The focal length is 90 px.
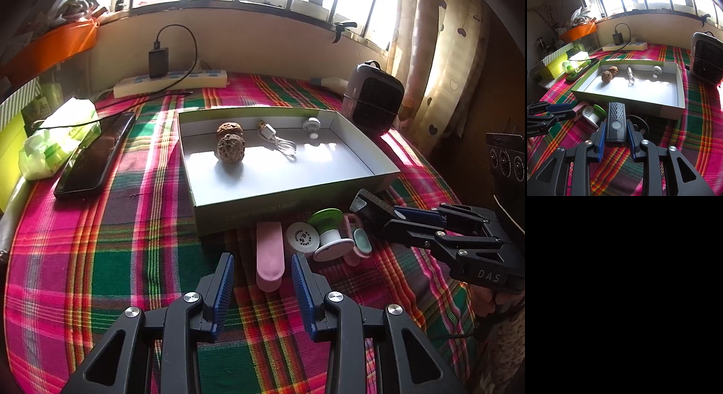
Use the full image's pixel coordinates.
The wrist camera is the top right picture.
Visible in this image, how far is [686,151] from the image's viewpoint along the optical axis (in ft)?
0.345

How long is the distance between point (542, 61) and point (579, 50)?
0.278 meters

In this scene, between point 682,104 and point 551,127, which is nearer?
point 682,104

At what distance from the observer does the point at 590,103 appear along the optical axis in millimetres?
213

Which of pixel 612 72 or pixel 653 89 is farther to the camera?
pixel 612 72

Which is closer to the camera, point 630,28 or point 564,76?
point 564,76

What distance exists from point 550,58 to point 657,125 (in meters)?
0.507

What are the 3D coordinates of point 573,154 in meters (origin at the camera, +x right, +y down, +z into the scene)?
(-0.043, 0.048, 0.059)

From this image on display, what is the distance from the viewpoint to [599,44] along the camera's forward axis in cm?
61.9

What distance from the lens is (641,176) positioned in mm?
96

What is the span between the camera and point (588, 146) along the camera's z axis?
0.221 ft

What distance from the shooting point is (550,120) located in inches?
4.40

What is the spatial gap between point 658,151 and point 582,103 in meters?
0.172

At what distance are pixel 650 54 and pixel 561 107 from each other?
37.1 centimetres

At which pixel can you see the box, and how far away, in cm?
(680, 96), 15.6 cm

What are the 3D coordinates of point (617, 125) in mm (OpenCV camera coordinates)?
(-9, 33, 106)

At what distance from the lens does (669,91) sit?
0.193 m

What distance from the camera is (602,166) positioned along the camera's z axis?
112 millimetres
